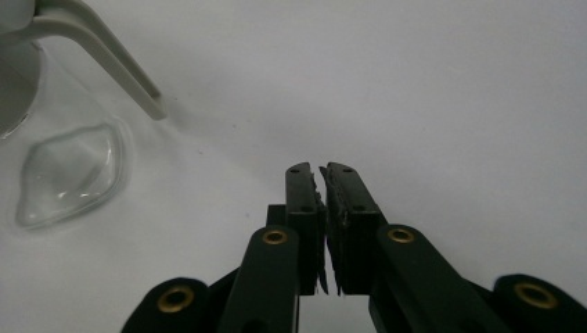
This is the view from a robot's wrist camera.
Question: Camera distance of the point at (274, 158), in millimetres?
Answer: 179 millimetres.

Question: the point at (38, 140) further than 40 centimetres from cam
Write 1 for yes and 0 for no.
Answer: 0

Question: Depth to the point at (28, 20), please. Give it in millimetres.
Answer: Estimated at 123 millimetres.

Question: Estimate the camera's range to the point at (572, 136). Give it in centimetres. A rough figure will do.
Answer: Its depth is about 17 centimetres.

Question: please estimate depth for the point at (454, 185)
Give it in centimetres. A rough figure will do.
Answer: Roughly 16 centimetres from the viewpoint.

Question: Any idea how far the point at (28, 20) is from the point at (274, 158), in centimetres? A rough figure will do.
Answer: That's roughly 13 centimetres.

